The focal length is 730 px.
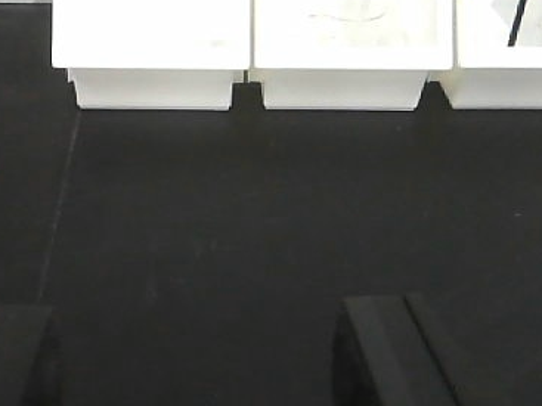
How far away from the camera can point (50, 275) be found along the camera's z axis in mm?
444

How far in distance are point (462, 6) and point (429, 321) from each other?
0.510m

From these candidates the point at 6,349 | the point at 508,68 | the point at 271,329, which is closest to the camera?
the point at 6,349

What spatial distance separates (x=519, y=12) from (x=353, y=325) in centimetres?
55.1

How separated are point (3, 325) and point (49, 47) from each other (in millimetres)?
607

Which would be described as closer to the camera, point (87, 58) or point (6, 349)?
point (6, 349)

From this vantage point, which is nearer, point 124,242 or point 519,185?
point 124,242

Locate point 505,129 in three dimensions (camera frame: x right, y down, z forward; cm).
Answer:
(18.7, -6.0, 60.8)

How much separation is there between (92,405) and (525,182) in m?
0.349

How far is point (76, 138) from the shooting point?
0.556 m

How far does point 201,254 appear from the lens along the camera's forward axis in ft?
1.537

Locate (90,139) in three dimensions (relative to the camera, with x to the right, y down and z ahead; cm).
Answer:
(-14.1, -4.9, 55.6)

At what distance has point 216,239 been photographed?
1.577 ft

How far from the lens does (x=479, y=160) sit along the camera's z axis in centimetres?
57.2

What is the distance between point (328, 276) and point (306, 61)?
182 millimetres

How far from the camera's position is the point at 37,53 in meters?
0.652

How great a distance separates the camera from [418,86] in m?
0.600

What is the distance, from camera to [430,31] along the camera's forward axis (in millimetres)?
572

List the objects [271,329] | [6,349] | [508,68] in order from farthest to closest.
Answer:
[508,68] > [271,329] > [6,349]

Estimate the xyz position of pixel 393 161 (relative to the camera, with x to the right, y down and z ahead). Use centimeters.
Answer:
(9.1, -3.1, 56.3)

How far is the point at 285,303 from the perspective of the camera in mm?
443

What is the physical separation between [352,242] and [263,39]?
0.176m

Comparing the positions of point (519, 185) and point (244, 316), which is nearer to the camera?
point (244, 316)
